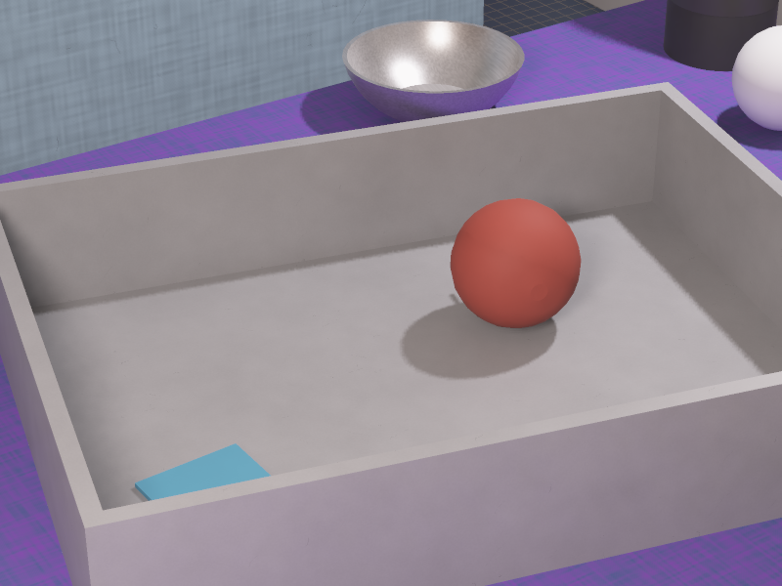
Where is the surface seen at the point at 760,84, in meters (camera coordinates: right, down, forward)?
(0.230, -0.130, 1.155)

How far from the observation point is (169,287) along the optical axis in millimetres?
1017

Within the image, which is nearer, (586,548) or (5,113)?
(586,548)

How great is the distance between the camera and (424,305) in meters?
1.001

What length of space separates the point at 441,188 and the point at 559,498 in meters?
0.296

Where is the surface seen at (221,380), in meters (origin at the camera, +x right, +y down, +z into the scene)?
(-0.086, 0.044, 0.938)

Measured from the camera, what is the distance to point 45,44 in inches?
56.60

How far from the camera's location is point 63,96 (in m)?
1.466

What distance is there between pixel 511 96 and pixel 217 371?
0.377 m

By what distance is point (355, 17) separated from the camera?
159.4 centimetres

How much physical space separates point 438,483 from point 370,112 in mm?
489

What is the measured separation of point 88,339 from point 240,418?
0.365ft

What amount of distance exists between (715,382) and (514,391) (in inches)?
4.00

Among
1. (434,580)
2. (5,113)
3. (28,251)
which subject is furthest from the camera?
(5,113)

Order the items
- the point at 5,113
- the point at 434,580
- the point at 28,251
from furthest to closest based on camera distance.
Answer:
the point at 5,113 > the point at 28,251 > the point at 434,580

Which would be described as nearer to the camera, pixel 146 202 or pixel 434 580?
pixel 434 580

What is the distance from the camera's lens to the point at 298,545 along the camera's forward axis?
76.0 cm

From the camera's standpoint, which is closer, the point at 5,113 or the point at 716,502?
the point at 716,502

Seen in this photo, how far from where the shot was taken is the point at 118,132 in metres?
1.510

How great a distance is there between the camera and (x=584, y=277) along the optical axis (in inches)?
40.40

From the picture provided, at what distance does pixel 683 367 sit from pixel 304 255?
226mm

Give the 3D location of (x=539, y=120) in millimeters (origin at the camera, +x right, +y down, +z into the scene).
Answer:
(83, -97, 1049)

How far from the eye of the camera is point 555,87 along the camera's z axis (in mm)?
1249
